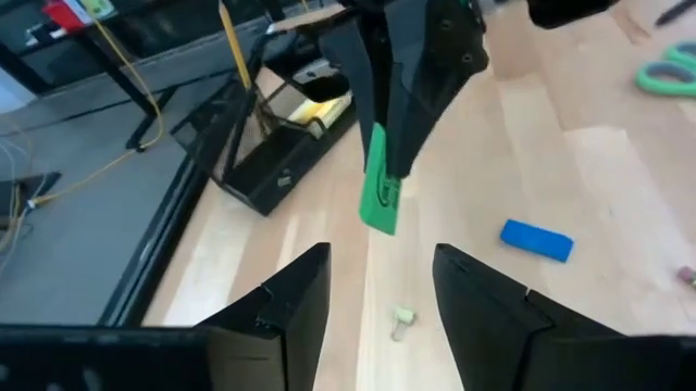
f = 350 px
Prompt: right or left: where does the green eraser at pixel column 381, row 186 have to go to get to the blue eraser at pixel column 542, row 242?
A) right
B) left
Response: A

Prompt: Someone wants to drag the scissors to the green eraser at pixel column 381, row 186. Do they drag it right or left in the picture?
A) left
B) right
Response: A

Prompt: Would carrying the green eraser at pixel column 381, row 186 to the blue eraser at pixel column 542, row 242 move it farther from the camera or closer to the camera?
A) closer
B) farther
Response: B

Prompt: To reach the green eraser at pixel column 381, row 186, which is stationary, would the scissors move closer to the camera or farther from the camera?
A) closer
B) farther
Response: A

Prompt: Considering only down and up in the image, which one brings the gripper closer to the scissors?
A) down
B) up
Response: B

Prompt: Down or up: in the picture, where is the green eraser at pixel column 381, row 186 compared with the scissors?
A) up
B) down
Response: B

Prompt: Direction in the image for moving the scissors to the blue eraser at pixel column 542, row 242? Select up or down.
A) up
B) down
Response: B

